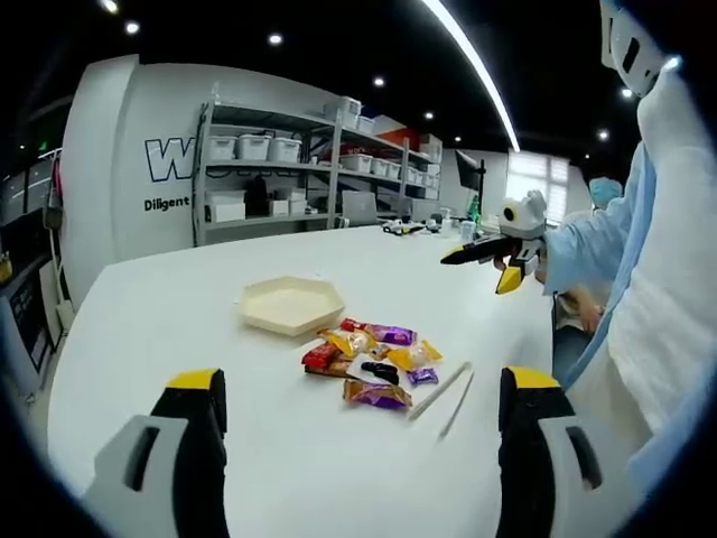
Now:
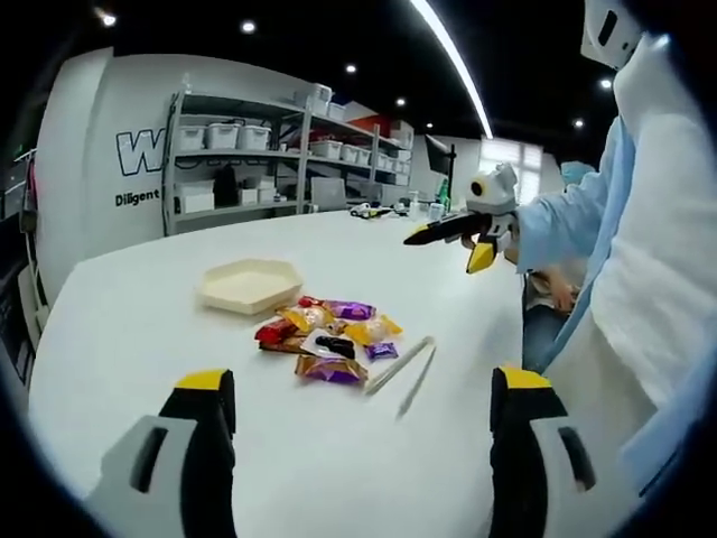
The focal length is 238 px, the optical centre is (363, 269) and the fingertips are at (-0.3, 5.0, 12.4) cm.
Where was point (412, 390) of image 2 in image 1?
[451, 415]
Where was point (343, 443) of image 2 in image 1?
[387, 465]
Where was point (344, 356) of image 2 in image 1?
[389, 382]
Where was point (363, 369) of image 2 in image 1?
[407, 394]
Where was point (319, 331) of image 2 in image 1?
[364, 356]
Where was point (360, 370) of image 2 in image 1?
[405, 396]
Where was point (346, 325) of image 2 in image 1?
[389, 350]
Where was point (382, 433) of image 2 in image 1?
[423, 456]
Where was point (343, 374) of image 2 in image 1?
[389, 400]
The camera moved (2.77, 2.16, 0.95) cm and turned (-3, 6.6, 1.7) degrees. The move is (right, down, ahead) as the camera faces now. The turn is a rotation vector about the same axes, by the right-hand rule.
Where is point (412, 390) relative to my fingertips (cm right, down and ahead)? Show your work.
In image 1: (451, 415)
Lens distortion: too large to triangulate
Depth: about 24.7 cm
Right of the camera: about 5.7 cm
Down from the camera: about 14.1 cm
Offset = (right, down, depth) - fingertips = (5.7, 14.1, 24.7) - (-0.3, 5.0, 12.4) = (6.0, 9.1, 12.3) cm
Is that point where the fingertips would close? no
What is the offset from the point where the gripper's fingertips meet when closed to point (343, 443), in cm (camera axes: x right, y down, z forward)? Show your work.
In image 1: (387, 465)
Lens distortion: too large to triangulate
Depth: about 17.5 cm
Right of the camera: about -1.8 cm
Down from the camera: about 16.0 cm
Offset = (right, down, depth) - fingertips = (-1.8, 16.0, 17.5) - (-0.3, 5.0, 12.4) = (-1.5, 11.0, 5.1) cm
Is that point where the fingertips would close? no
